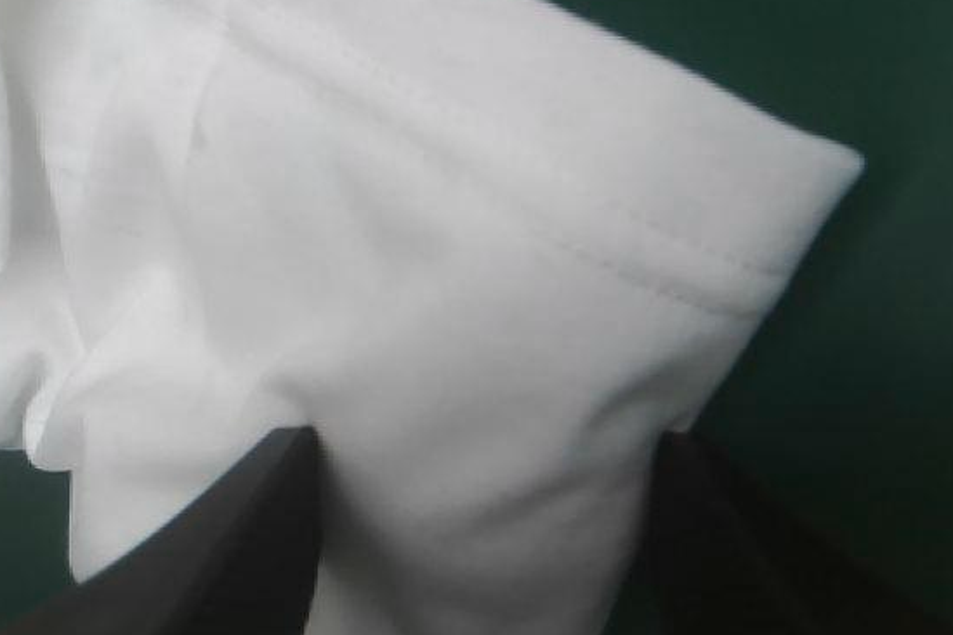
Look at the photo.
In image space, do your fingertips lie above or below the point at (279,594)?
above
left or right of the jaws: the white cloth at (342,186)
left
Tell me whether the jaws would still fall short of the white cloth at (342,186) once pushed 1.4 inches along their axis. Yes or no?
no
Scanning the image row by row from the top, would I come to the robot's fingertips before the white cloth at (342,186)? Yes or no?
no
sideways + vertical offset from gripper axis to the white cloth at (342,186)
left: 0.8 inches; up: 1.6 inches
